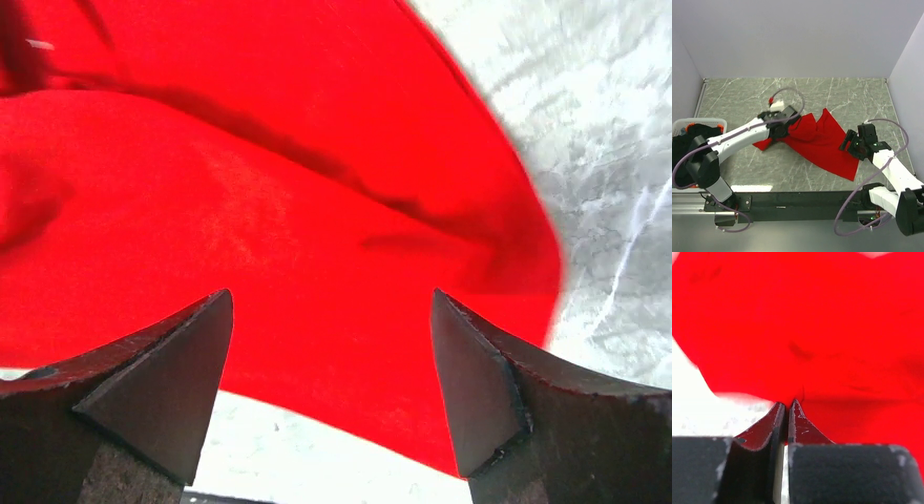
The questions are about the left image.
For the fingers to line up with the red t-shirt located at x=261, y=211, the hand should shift 33 millimeters to the left.
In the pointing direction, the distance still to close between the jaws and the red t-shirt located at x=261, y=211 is 55 millimeters.
